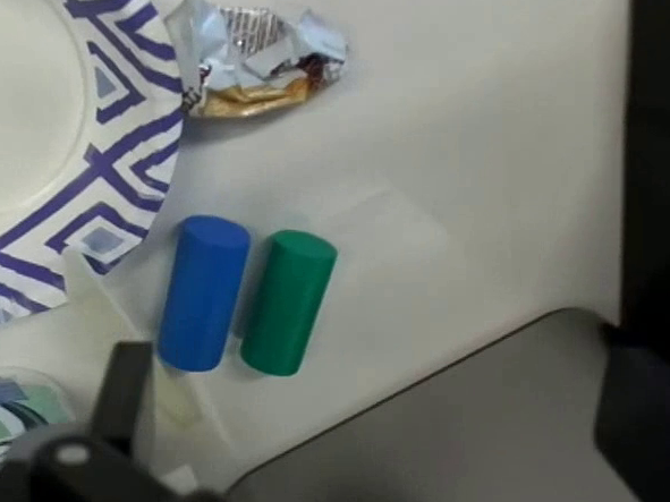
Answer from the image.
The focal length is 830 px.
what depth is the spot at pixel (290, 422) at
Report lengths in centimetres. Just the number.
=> 43.2
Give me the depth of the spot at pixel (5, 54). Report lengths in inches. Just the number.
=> 11.2
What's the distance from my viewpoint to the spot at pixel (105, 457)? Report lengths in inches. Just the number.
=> 4.4
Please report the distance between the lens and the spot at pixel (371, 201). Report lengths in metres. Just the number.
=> 0.385
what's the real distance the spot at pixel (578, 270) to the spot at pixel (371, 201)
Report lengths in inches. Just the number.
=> 5.5
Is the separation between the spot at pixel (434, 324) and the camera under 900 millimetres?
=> Yes.
